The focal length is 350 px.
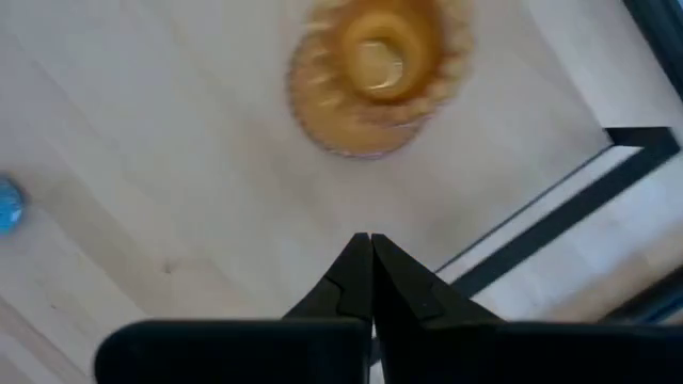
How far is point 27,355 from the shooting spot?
1.150 ft

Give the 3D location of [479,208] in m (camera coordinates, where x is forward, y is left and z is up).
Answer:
(0.177, -0.071, -0.009)

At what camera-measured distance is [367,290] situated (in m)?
0.070

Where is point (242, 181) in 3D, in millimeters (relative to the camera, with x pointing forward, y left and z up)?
(173, 48, 4)

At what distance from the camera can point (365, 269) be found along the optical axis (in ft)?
0.261

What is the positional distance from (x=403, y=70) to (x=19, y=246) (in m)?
0.393

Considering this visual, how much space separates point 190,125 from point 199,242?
0.192m

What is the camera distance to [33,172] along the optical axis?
316 mm

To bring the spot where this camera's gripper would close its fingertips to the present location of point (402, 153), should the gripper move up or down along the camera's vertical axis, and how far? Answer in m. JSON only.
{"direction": "up", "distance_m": 0.037}

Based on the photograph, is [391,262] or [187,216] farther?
[187,216]

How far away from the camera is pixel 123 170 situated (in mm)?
317

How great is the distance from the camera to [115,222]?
1.068 ft

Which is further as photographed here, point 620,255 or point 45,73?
point 620,255

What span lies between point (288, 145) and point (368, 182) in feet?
0.143

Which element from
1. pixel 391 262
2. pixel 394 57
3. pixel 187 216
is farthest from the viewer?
pixel 187 216

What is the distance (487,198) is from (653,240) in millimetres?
278

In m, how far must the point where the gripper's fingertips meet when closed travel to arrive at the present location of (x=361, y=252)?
0.020

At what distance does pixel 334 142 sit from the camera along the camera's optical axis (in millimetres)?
166

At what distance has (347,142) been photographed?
165mm

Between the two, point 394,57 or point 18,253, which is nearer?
point 394,57

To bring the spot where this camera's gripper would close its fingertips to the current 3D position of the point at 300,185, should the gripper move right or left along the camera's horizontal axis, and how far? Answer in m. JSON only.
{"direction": "left", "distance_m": 0.030}

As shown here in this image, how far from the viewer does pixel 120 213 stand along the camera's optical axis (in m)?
0.324

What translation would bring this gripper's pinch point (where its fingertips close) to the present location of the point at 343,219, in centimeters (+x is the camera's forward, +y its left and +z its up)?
(6.7, 0.9, 0.4)

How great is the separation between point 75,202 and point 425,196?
0.326m

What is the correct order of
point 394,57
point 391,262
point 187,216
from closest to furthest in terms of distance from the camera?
point 391,262, point 394,57, point 187,216

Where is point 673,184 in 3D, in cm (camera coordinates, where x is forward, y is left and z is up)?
(32.1, -31.1, 0.6)

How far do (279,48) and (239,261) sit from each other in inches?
9.01
